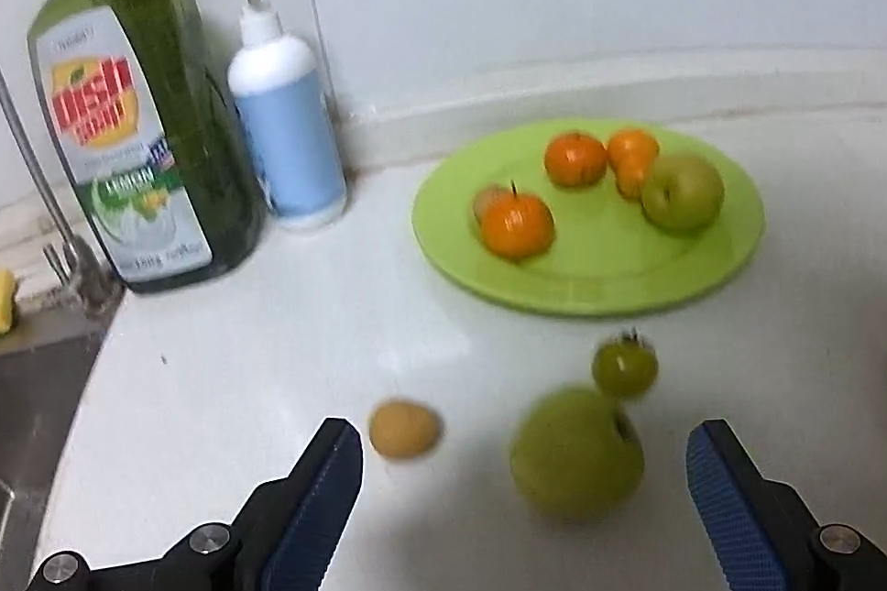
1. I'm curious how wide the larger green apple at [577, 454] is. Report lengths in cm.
4.3 cm
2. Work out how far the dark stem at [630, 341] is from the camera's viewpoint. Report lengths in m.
0.243 m
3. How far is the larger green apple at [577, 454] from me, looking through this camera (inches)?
7.2 in
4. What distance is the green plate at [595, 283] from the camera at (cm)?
29.7 cm
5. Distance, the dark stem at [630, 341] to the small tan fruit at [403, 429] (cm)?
10.4 cm
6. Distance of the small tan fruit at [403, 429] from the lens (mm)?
220 mm
